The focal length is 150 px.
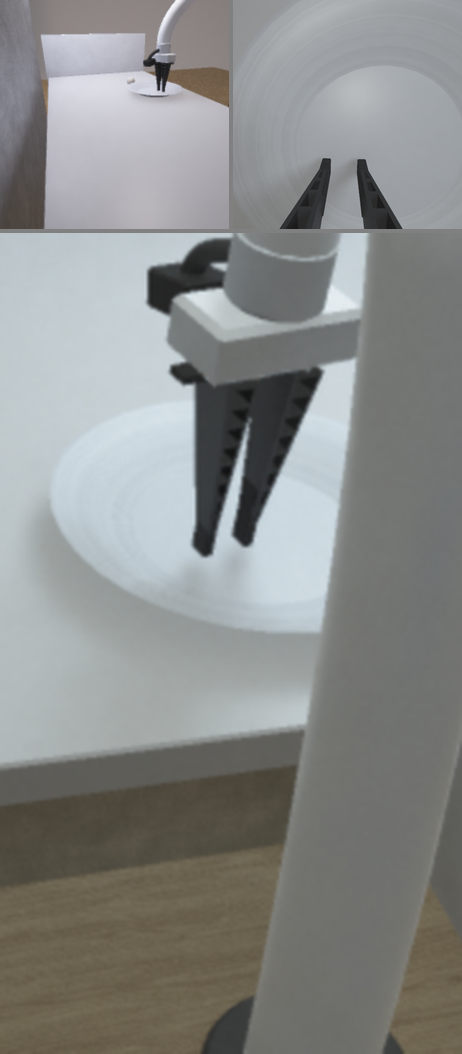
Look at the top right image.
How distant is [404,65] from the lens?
4.60 inches

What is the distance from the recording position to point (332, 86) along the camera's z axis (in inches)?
4.82

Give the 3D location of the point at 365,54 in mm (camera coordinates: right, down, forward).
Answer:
(13, -45, 114)

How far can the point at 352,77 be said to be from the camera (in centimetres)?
12.1

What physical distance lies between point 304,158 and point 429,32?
139 millimetres

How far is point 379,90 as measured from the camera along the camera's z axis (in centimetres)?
12.2

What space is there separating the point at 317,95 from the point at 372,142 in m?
0.061

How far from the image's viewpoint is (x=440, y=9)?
0.096 m

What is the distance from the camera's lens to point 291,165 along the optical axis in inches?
5.32

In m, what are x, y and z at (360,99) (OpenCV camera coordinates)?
(0.011, -0.013, 0.124)

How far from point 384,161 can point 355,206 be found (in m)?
0.053

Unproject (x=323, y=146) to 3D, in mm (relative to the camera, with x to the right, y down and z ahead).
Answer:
(-21, 28, 133)

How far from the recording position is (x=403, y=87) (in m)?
0.121

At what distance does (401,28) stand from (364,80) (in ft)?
0.142

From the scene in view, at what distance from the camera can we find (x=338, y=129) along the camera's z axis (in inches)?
5.10

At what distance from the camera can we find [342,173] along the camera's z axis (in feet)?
0.452
